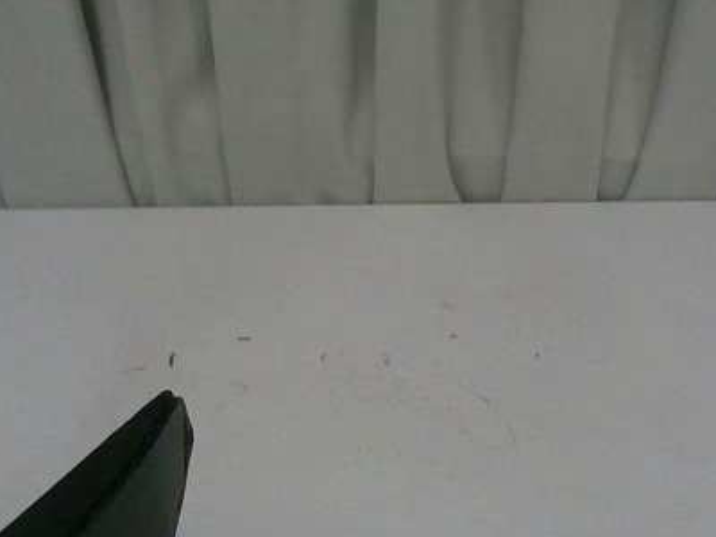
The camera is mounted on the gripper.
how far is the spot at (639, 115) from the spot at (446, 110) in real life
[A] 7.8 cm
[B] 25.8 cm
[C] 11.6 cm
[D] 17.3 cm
D
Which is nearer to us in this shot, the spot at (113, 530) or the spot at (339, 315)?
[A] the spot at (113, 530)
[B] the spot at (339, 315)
A
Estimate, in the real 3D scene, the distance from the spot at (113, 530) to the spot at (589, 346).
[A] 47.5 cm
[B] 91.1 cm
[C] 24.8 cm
A
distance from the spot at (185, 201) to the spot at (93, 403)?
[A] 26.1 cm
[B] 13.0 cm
A
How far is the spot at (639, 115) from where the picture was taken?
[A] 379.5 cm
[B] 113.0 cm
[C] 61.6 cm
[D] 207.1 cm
C
